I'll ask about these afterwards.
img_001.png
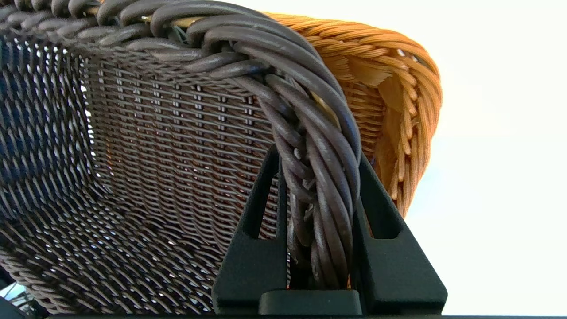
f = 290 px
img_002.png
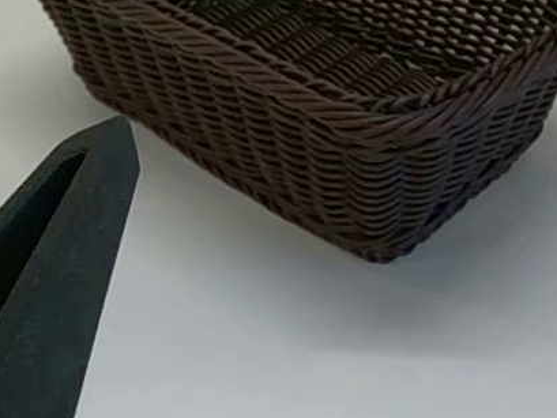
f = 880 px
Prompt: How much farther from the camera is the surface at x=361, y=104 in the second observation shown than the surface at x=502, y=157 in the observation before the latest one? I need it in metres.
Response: 0.087 meters.

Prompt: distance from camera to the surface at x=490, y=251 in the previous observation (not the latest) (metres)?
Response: 0.263 meters.

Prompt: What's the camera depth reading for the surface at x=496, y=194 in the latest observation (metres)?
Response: 0.423 meters.

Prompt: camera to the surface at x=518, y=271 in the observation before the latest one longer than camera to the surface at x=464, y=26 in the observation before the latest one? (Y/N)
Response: Y.

